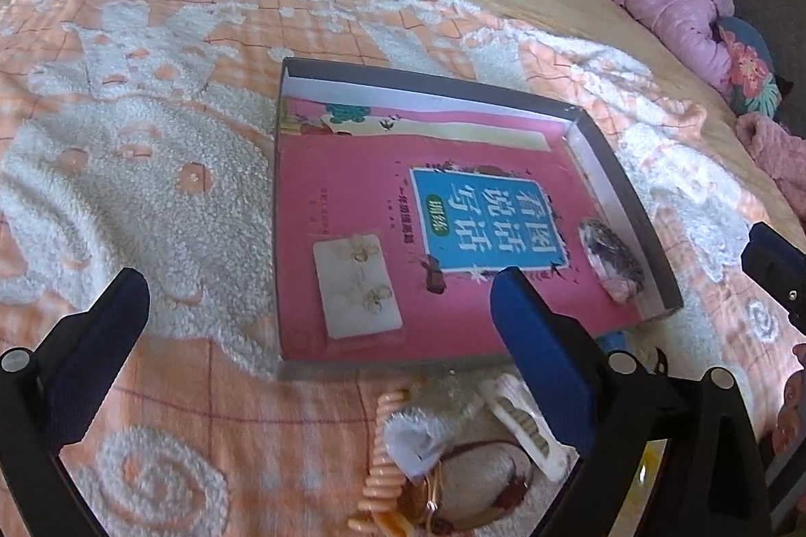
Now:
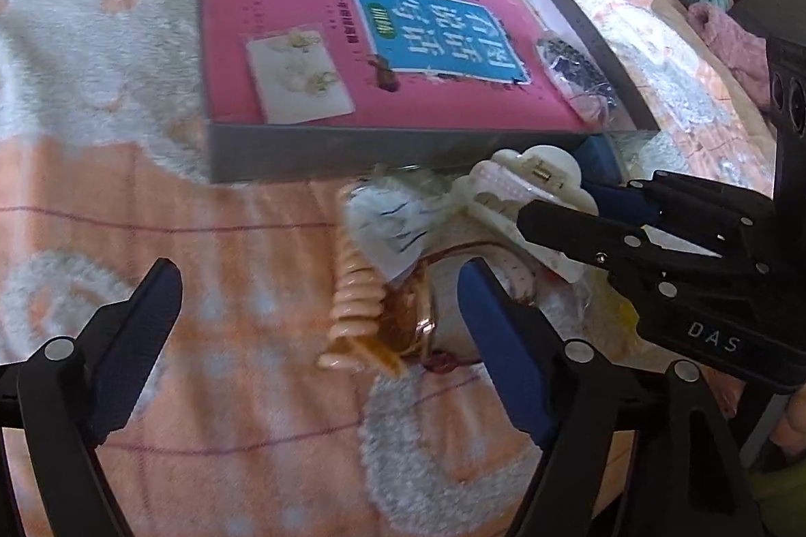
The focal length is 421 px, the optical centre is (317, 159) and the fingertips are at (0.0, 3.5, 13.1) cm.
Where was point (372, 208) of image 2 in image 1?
[404, 429]
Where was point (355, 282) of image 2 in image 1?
[383, 473]
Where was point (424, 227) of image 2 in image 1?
[443, 442]
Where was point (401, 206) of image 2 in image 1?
[427, 429]
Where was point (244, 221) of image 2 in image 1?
[302, 416]
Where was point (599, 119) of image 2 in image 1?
[626, 301]
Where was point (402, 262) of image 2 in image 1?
[422, 466]
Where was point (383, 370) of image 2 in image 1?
out of view
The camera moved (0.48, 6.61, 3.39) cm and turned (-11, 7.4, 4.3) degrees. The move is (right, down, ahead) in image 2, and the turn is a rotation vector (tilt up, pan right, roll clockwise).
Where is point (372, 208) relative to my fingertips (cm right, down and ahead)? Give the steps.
Match in image 1: (404, 429)
Lens distortion: too large to triangulate
Depth by eye ≈ 13.9 cm
Right of the camera = (x − centre x) × depth / focal length = (372 − 317) × 13.9 / 421 = 1.8 cm
Down from the camera = (y − centre y) × depth / focal length = (208 − 159) × 13.9 / 421 = 1.6 cm
From the fingertips = (right, down, depth) − fingertips = (1.8, 1.6, 13.9) − (0.0, 3.5, 13.1) = (1.8, -1.9, 0.8) cm
Would closing now pinch that exact spot? maybe
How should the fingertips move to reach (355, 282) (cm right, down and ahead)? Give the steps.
Match in image 1: (383, 473)
Lens distortion: too large to triangulate
Depth by eye ≈ 14.4 cm
Right of the camera = (x − centre x) × depth / focal length = (355 − 317) × 14.4 / 421 = 1.3 cm
Down from the camera = (y − centre y) × depth / focal length = (282 − 159) × 14.4 / 421 = 4.2 cm
From the fingertips = (right, down, depth) − fingertips = (1.3, 4.2, 14.4) − (0.0, 3.5, 13.1) = (1.3, 0.7, 1.3) cm
Would closing now pinch that exact spot? maybe
